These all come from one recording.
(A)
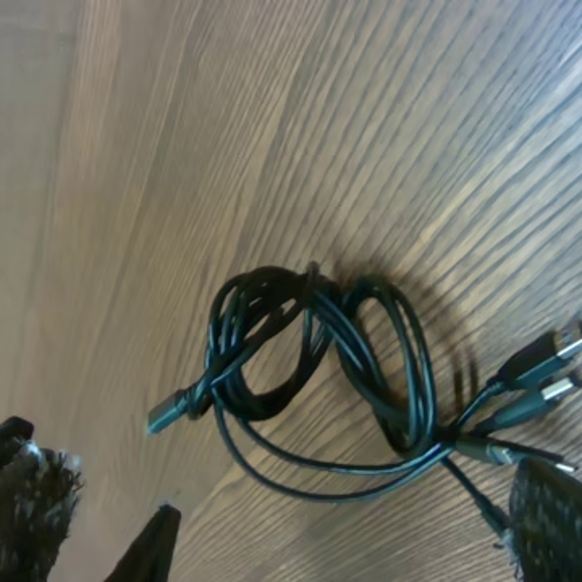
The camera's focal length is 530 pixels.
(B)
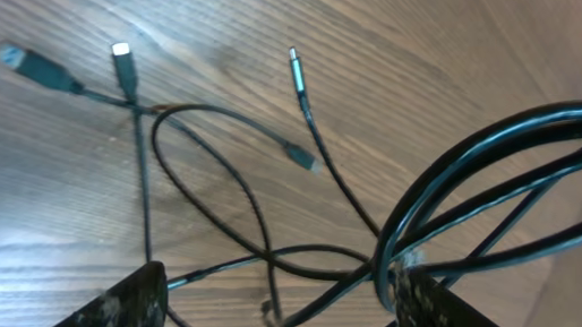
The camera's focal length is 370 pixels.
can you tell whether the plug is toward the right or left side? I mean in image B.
left
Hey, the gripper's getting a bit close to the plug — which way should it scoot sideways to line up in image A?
right
